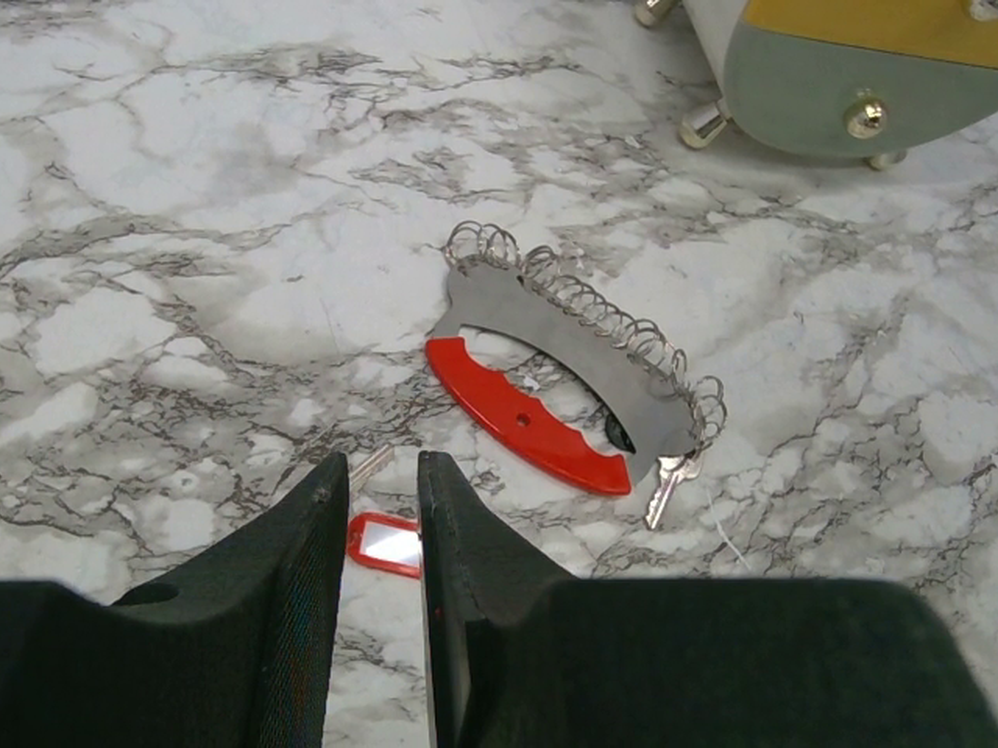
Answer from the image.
30cm forward along the gripper axis — would that still leave it short of the red curved crescent clip at (513, 416)? Return JSON. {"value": false}
7cm forward along the gripper axis — would that still leave it short of the silver key at (679, 468)? Return JSON. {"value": true}
Identify whether the red curved crescent clip at (513, 416) is left or right of the gripper in the image. Return JSON. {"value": "right"}
Compute the lateral displacement of the silver key at (679, 468) from the center of the fingertips. [cm] A rough figure will do. Return JSON. Positive means right. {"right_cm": 14}
